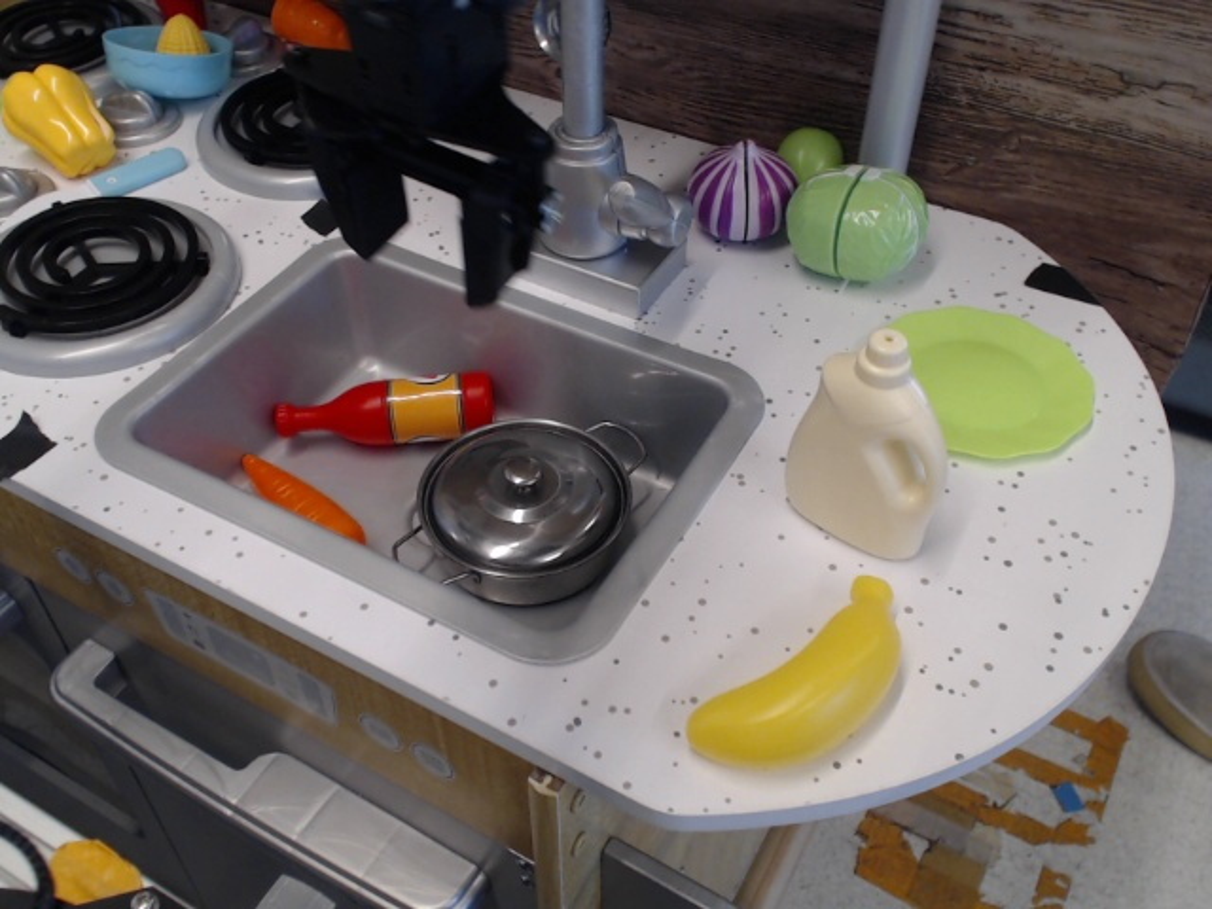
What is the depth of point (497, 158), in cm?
36.1
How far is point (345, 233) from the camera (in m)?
0.41
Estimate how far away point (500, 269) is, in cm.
39.5
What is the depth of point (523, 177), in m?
0.36
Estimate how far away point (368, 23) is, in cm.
33.5
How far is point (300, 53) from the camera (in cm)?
38.1
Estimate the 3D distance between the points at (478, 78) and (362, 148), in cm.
4.9
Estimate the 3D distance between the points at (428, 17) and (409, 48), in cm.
1.0
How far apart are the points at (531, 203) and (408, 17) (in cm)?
6.5
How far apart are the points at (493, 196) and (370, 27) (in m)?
0.06
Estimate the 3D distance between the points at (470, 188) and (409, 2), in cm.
5.9
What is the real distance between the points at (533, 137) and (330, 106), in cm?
7.7
